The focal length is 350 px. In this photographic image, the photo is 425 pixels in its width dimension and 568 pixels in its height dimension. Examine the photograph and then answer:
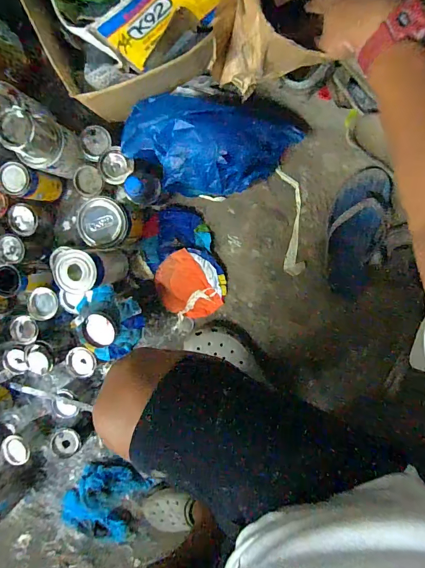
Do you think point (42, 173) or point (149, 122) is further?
point (42, 173)

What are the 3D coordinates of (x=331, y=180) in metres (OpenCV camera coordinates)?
(0.266, -0.230, 0.773)

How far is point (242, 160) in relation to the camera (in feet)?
2.253

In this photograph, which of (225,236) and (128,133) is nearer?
(128,133)

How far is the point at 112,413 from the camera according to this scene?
0.414 meters

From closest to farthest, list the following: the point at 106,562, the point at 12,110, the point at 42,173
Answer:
the point at 12,110
the point at 42,173
the point at 106,562

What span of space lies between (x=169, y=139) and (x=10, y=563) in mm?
1158

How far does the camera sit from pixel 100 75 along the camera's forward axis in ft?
2.102

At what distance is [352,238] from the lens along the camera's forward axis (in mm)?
763

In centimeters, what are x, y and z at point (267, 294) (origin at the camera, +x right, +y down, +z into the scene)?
(13.1, 2.5, 82.7)

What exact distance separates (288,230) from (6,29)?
70.8 centimetres

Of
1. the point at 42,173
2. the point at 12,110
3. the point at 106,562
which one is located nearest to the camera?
the point at 12,110

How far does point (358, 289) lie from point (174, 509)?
665 mm

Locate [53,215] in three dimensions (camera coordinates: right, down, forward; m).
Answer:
(-0.377, -0.162, 0.836)

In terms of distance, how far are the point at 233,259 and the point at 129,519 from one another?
2.314 ft

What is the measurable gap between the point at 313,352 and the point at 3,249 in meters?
0.754

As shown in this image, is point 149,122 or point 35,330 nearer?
point 149,122

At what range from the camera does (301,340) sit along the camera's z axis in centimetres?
81.5

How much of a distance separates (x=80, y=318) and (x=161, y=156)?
38.2 centimetres

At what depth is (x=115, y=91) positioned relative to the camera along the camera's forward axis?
63.6 cm

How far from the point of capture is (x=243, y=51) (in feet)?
1.789

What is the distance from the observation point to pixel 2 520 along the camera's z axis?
961 mm

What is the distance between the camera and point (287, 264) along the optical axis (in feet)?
2.660
